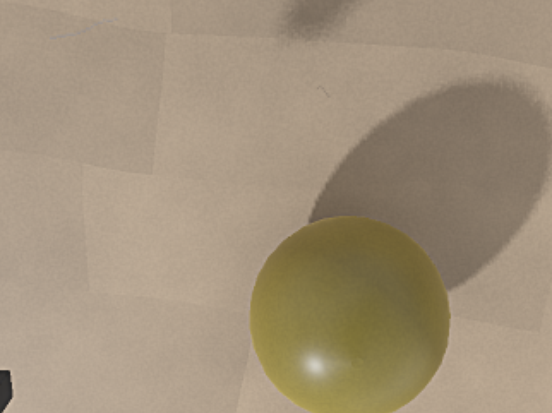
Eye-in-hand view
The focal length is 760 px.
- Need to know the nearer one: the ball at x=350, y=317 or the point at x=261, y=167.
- the ball at x=350, y=317
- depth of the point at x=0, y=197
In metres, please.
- 0.195 metres
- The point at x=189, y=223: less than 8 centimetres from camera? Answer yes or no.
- no
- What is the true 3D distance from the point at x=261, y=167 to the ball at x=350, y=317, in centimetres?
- 5.3 centimetres
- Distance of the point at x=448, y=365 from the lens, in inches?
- 8.1 inches
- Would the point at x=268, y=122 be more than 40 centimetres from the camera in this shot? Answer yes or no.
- no
